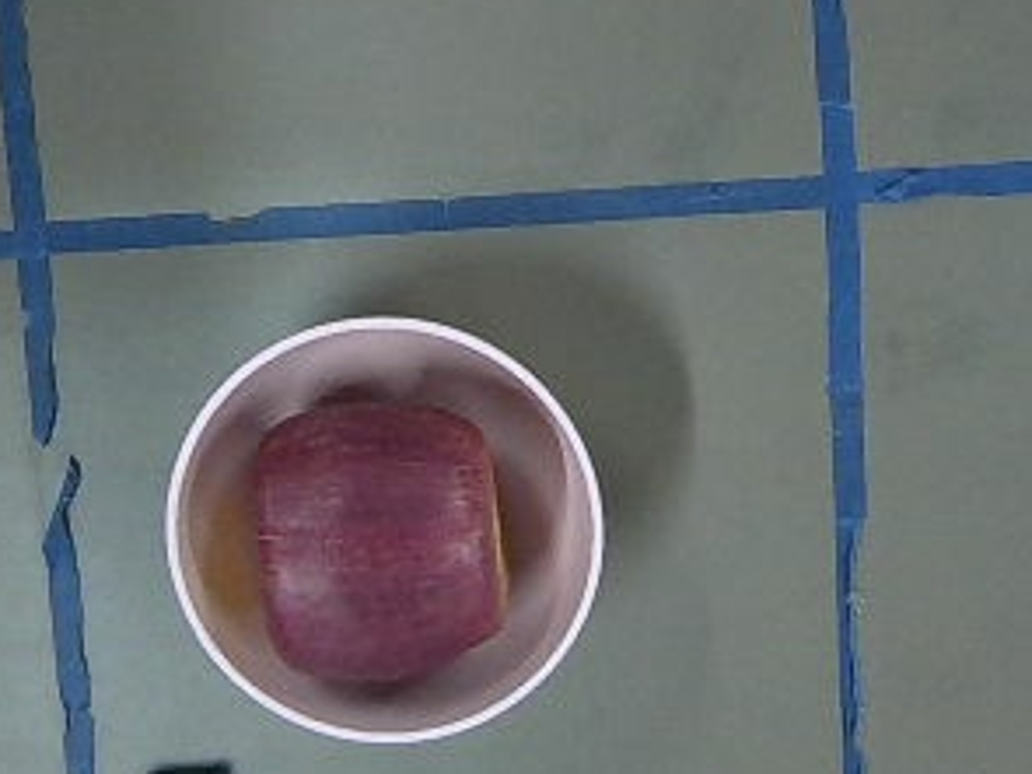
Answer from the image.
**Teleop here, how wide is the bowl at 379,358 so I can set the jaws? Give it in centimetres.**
11.9 centimeters

